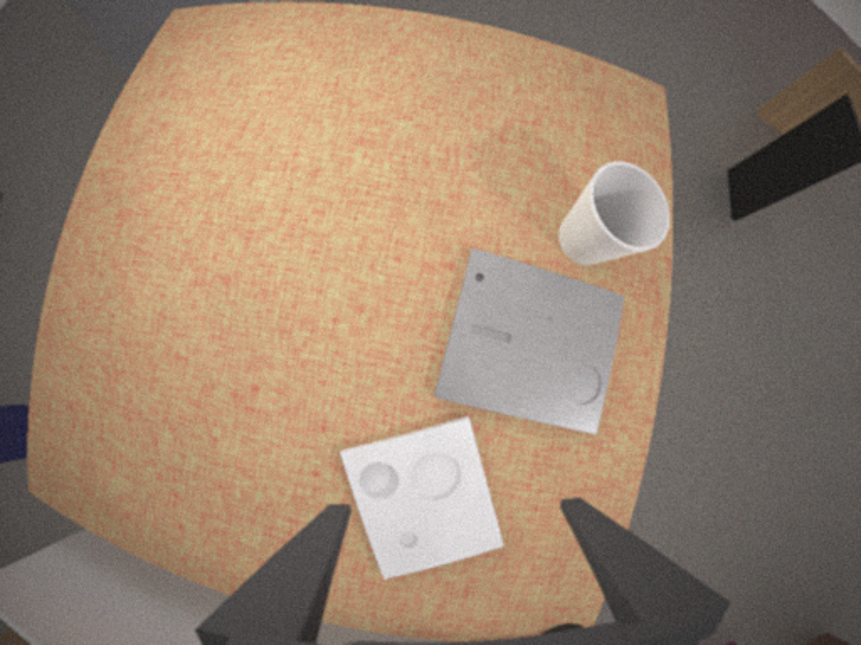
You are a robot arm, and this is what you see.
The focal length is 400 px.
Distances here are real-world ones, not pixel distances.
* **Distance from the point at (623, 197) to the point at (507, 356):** 216 millimetres
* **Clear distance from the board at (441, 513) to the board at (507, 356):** 13 millimetres
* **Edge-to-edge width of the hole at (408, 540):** 20 millimetres
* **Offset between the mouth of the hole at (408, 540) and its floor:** 6 millimetres
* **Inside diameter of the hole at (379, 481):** 42 millimetres
